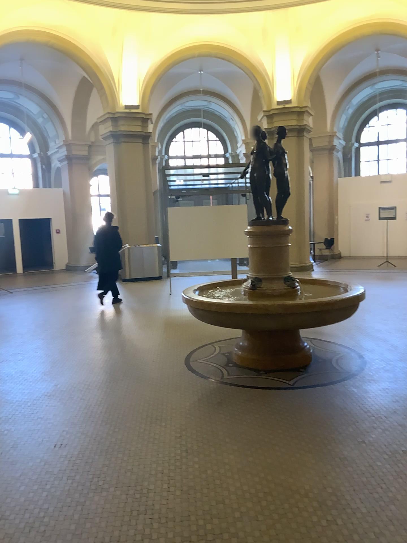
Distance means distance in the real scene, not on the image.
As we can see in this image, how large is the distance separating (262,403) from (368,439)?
937mm

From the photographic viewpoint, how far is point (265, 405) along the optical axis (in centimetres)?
374

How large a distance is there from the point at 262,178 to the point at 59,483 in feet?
11.5

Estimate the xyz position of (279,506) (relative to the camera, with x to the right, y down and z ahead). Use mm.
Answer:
(417, 1302, 2426)

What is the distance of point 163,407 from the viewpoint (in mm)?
3773

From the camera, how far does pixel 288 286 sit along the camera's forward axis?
15.7 feet

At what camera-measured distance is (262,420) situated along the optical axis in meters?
3.47

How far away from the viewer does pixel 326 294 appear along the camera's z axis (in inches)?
172

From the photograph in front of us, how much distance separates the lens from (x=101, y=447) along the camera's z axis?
3.13 meters

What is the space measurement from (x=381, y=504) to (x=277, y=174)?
3.25 m

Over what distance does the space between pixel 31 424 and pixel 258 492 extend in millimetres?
1924

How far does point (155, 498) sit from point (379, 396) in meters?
2.17

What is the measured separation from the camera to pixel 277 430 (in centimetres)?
329

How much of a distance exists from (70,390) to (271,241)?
97.7 inches

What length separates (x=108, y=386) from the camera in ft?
14.0

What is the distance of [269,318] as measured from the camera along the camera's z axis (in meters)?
4.03

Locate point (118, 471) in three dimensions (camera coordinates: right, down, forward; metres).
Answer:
(-0.53, 1.29, 2.83)

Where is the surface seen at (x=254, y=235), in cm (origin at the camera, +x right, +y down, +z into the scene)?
(56, -32, 485)
